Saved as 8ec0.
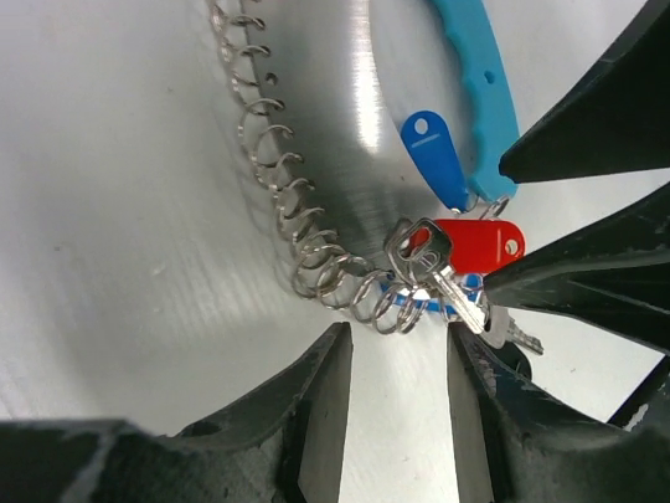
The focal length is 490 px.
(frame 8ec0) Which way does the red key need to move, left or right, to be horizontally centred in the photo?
Left
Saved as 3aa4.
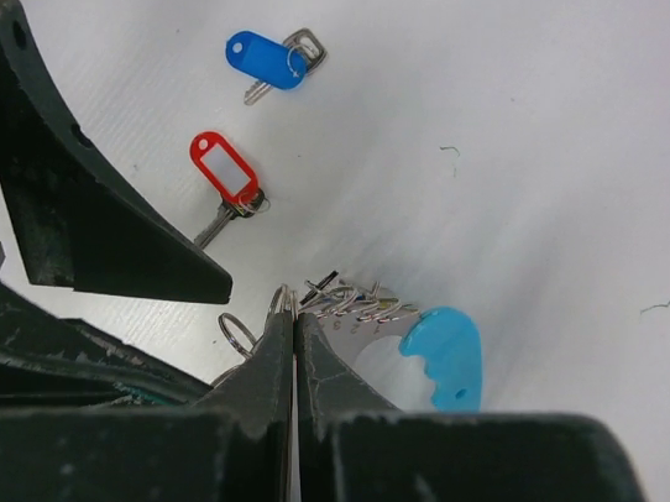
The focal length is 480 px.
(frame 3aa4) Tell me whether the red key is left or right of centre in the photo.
Left
